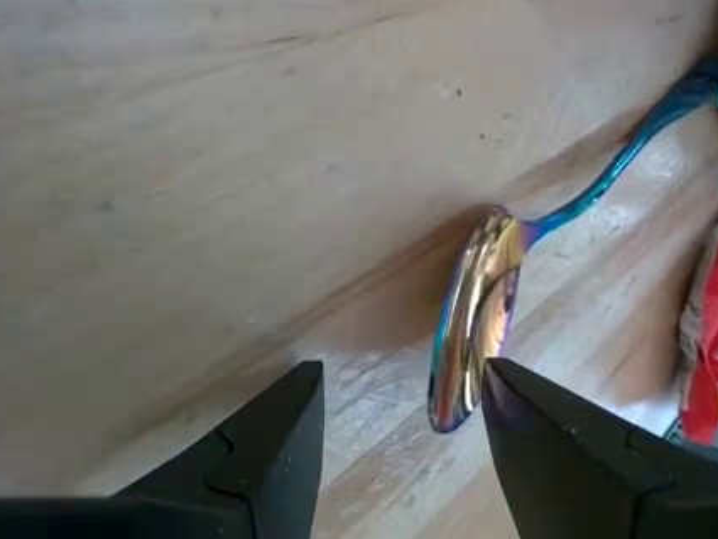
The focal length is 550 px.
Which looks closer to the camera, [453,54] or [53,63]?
[53,63]

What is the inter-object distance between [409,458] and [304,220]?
81 mm

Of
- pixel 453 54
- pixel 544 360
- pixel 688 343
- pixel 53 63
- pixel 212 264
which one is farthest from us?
pixel 688 343

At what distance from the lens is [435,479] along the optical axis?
16.1 centimetres

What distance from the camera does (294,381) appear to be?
0.09 metres

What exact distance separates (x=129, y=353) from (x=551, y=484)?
2.58 inches

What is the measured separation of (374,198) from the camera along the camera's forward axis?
0.362 feet

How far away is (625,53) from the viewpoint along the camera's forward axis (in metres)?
0.17

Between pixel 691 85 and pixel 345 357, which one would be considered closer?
pixel 345 357

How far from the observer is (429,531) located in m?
0.17

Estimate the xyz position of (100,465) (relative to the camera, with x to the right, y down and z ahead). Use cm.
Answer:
(-4.1, 3.1, 8.5)

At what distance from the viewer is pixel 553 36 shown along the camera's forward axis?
13.7cm

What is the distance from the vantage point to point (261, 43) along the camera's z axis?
8.4 cm

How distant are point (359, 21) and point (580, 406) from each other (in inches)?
2.87

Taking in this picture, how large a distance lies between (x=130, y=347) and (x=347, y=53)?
61 mm

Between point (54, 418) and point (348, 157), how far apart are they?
0.213 feet

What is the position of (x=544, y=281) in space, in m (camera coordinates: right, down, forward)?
(0.057, 0.004, 0.168)

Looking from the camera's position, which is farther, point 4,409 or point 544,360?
point 544,360

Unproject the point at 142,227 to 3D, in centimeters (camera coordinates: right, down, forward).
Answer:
(-3.2, -0.6, 7.9)

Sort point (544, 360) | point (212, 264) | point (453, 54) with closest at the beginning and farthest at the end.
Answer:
point (212, 264), point (453, 54), point (544, 360)

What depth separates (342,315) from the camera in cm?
11.4

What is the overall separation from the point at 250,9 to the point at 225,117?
0.02 meters

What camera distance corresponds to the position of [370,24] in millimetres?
97
